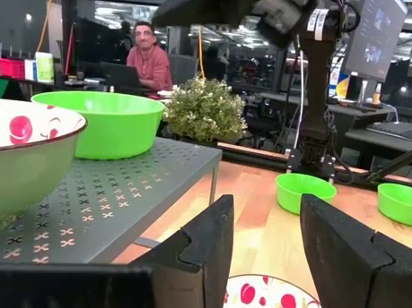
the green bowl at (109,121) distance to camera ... 29 cm
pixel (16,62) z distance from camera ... 244 cm
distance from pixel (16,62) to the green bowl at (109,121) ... 265 cm
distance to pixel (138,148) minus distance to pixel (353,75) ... -86 cm
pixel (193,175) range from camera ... 27 cm
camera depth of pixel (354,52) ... 103 cm
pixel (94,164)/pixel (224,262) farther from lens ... pixel (94,164)
